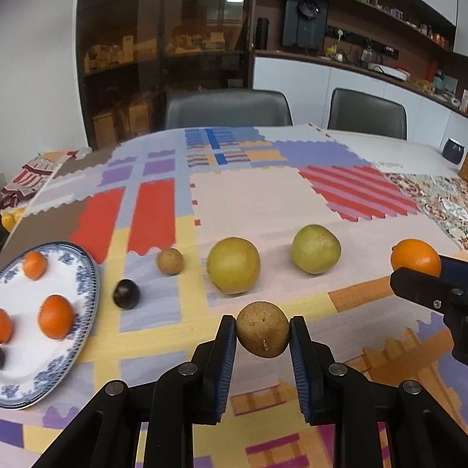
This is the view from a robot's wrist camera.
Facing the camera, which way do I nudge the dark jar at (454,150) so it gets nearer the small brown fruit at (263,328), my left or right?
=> Right
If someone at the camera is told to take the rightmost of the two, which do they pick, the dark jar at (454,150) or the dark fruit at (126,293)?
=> The dark jar
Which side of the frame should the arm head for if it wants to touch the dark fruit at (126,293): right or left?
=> Left
